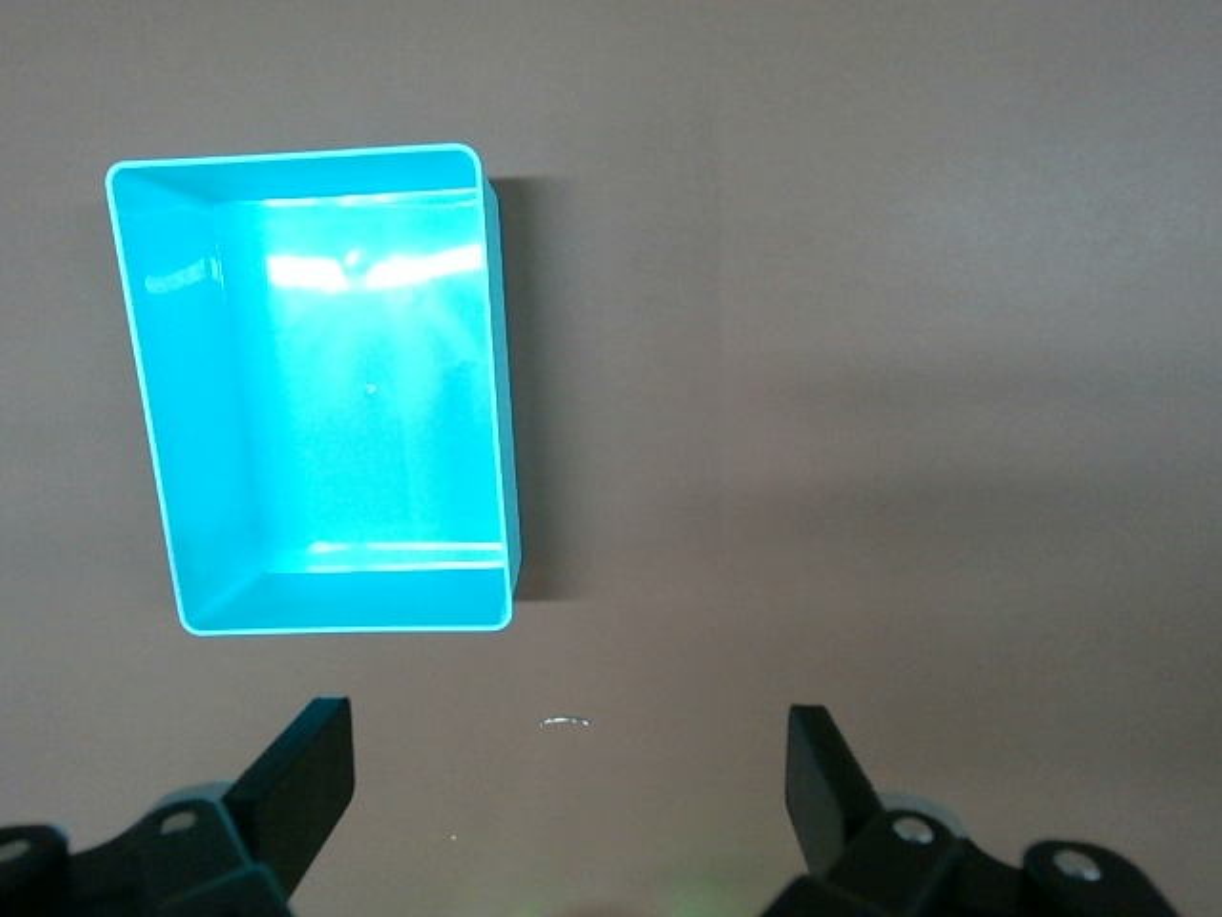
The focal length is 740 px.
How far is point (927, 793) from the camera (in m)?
0.647
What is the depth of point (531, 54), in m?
0.537
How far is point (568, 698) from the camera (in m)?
0.639
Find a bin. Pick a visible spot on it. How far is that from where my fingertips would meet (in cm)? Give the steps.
Where the fingertips would meet: at (570, 746), depth ≈ 16.4 cm
Bin: at (316, 394), depth ≈ 59.3 cm
Forward = object depth − fingertip depth = 59.3 − 16.4 = 42.9 cm
Right of the fingertips ≈ -23.2 cm
Down from the fingertips ≈ -12.0 cm
Distance = √(forward² + right² + down²) = √(42.9² + (-23.2)² + (-12.0)²) = 50.2 cm
